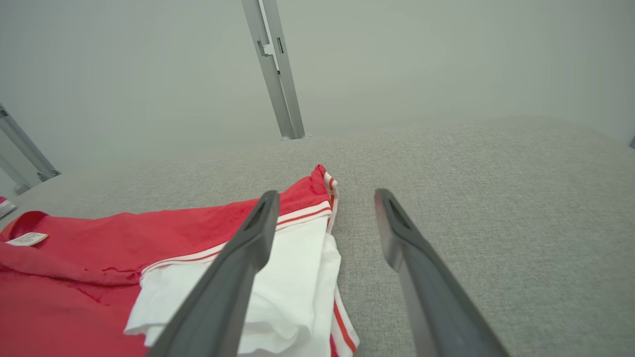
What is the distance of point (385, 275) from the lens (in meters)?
0.182

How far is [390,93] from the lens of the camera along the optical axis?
626 millimetres

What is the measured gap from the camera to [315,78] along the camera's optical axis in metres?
0.630

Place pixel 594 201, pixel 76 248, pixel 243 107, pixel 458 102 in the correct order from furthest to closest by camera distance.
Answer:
pixel 243 107, pixel 458 102, pixel 76 248, pixel 594 201

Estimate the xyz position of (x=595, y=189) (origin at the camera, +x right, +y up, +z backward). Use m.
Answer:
(0.257, -0.010, -0.216)

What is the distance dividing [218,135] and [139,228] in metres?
0.567

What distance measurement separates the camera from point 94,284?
0.690 ft

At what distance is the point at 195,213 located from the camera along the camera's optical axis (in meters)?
0.256

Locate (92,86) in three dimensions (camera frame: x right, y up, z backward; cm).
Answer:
(-69.2, 28.3, -72.4)

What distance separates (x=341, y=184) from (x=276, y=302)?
153mm

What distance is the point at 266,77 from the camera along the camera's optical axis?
65.2 centimetres

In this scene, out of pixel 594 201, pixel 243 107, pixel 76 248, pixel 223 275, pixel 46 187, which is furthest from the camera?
pixel 243 107

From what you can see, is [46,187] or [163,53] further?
[163,53]

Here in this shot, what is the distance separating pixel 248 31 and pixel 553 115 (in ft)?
2.587

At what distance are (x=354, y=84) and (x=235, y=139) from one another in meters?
0.401

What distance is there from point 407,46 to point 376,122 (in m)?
0.195

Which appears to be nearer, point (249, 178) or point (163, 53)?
point (249, 178)

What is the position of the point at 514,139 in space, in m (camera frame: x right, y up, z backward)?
(0.253, 0.049, -0.309)

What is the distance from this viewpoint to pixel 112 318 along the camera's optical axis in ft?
0.596

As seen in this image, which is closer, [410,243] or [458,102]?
[410,243]

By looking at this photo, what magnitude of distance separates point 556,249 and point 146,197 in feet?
1.447

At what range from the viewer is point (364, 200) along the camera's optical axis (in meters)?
0.252

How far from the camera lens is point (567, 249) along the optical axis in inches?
6.84
